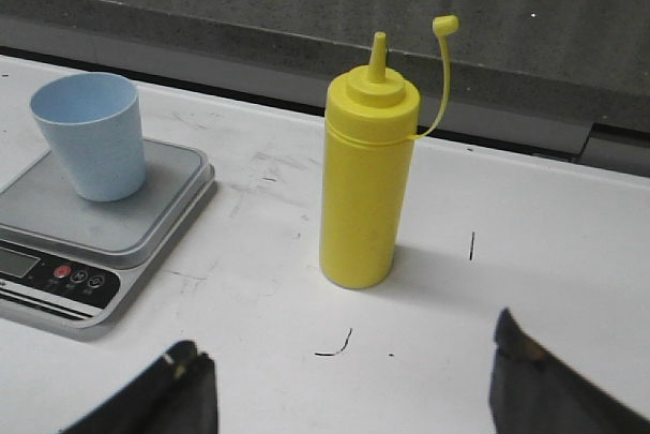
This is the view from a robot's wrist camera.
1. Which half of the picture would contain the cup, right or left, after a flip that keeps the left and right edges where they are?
Left.
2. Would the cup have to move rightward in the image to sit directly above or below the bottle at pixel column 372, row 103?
Yes.
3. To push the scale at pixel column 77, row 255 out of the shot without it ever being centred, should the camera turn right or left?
Right.
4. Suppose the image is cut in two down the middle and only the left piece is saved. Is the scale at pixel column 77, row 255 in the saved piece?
Yes.
